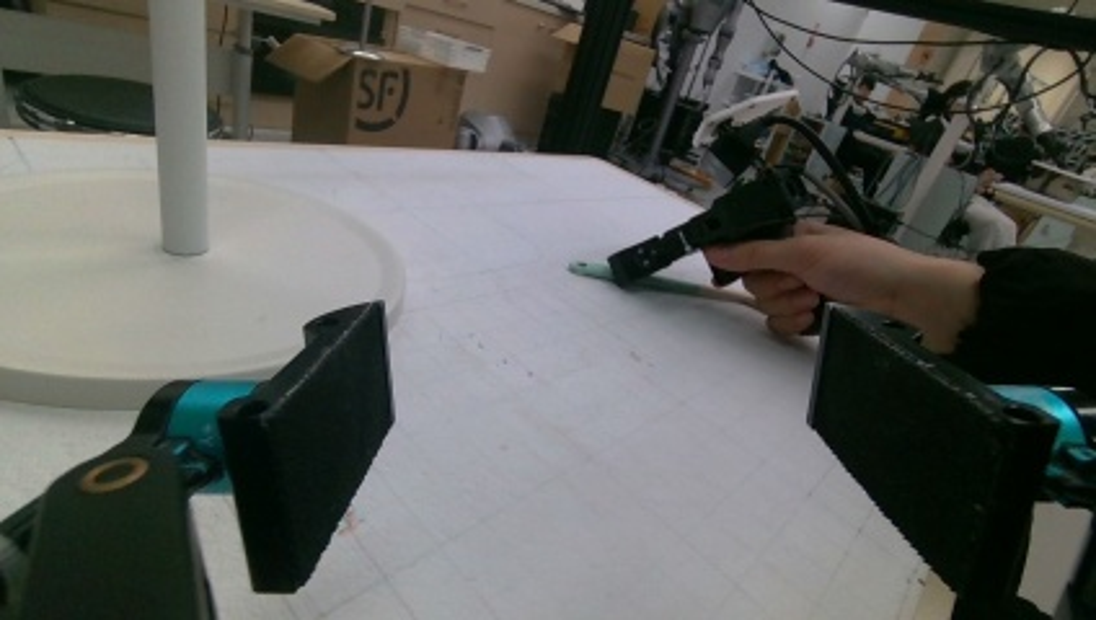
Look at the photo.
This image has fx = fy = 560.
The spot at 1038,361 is 6.5 centimeters above the work surface.
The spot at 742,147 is 11.4 centimeters above the work surface.
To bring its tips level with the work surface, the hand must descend 10.2 centimeters.
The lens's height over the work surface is 15.7 centimeters.
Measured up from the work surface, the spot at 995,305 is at 8.3 centimeters.
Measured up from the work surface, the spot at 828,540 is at 0.0 centimeters.
